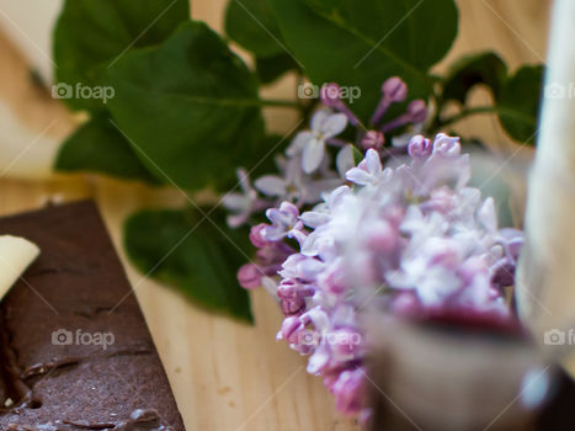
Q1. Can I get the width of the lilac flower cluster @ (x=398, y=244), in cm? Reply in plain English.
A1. About 4.6 centimetres.

